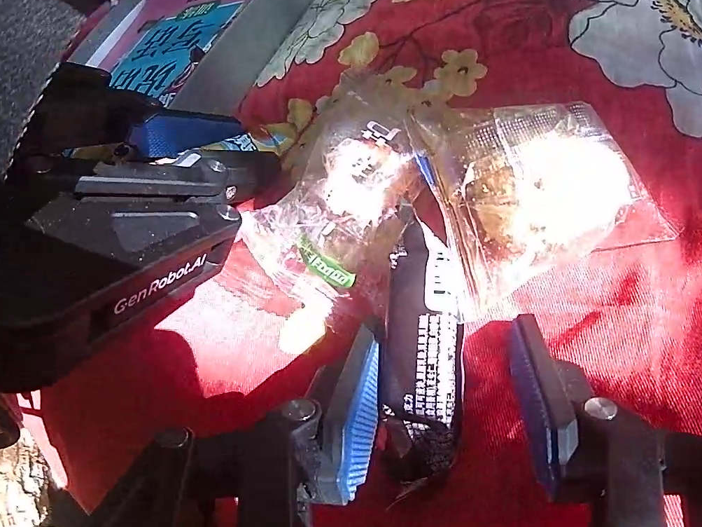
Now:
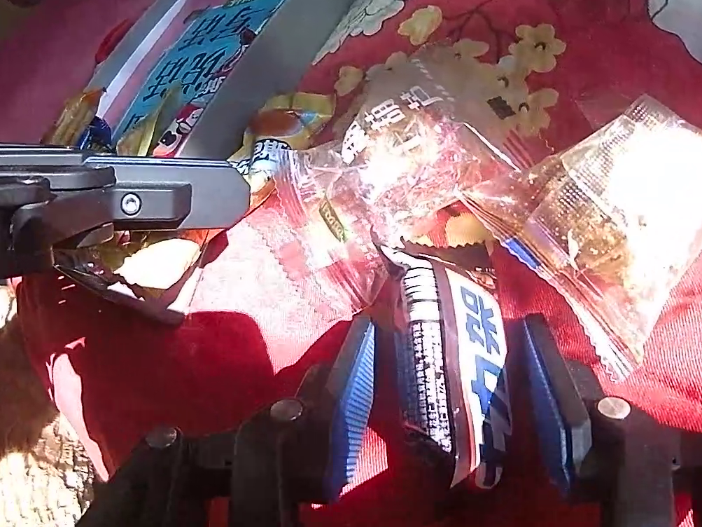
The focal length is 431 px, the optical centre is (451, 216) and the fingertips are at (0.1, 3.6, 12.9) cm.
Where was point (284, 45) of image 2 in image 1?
[232, 62]
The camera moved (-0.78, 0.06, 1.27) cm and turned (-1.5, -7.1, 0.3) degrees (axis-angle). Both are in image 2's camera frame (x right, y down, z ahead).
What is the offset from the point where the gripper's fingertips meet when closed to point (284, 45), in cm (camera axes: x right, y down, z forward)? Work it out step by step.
In image 1: (232, 62)
Lens distortion: too large to triangulate
Depth ≈ 18.6 cm
Right of the camera ≈ -8.1 cm
Down from the camera ≈ -8.3 cm
From the fingertips = (right, down, depth) - fingertips = (-8.1, -8.3, 18.6) - (0.1, 3.6, 12.9) = (-8.2, -11.9, 5.7) cm
Would closing now pinch that exact spot? no
